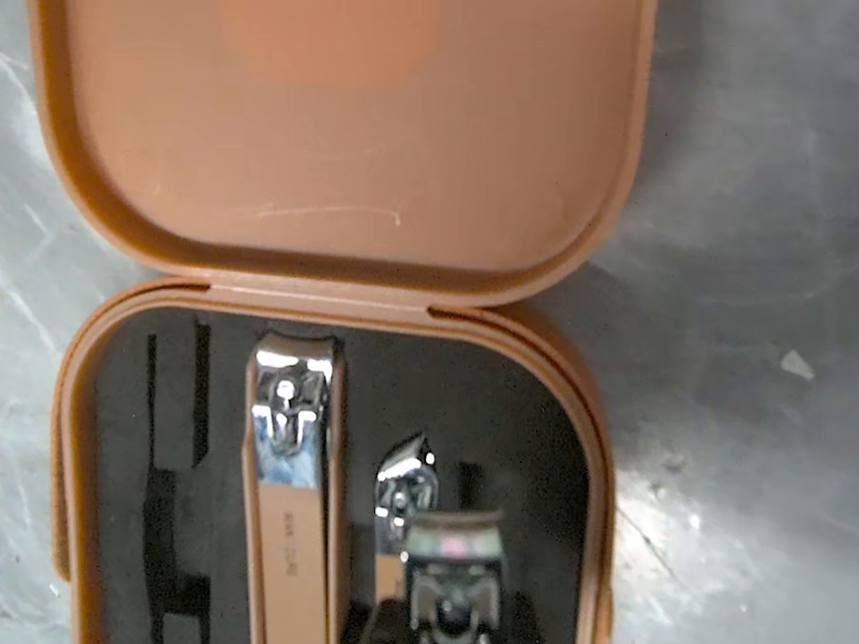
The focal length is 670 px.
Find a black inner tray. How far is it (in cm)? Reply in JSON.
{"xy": [440, 385], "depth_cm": 12.1}
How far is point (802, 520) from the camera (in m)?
0.128
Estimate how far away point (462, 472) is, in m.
0.123
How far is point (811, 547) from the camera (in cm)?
12.8
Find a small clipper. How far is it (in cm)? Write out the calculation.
Position in the image: (294, 377)
Opposite edges: (251, 550), (344, 546)
Apparent size = √((344 − 251)² + (550 − 546)²) = 93 px
Actual size ≈ 1.8 cm
Distance from the camera = focal length × actual size ÷ apparent size = 670 × 1.8 ÷ 93 = 13.0 cm
